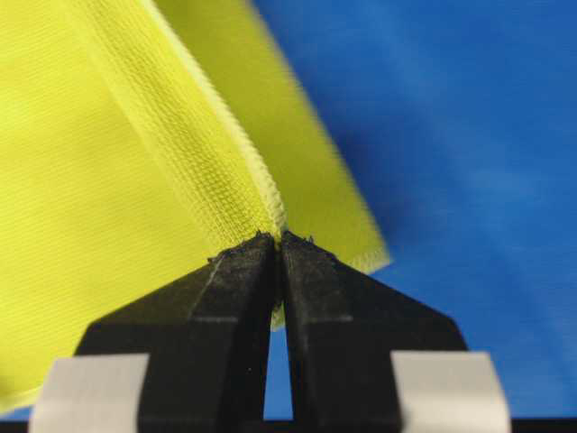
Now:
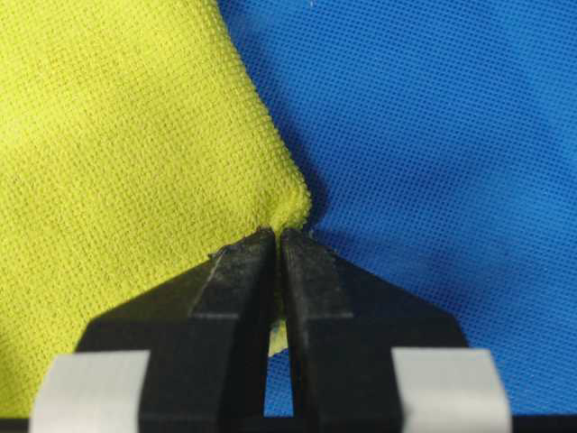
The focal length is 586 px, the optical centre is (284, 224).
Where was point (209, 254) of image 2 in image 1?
moved
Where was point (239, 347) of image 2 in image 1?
on the gripper
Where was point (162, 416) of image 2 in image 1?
on the gripper
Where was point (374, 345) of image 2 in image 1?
on the gripper
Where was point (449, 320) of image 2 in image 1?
on the gripper
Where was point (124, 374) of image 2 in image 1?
on the gripper
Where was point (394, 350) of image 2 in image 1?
on the gripper
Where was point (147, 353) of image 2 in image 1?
on the gripper
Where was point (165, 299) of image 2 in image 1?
on the gripper
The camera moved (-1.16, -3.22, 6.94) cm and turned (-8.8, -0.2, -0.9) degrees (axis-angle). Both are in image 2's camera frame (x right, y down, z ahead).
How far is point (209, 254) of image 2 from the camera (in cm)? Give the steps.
Match in image 1: it moved, so can't triangulate
Depth by eye: about 15.1 cm
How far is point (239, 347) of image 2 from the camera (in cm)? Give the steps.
Match in image 1: it moves with the camera, so can't triangulate
Depth by eye: about 8.6 cm
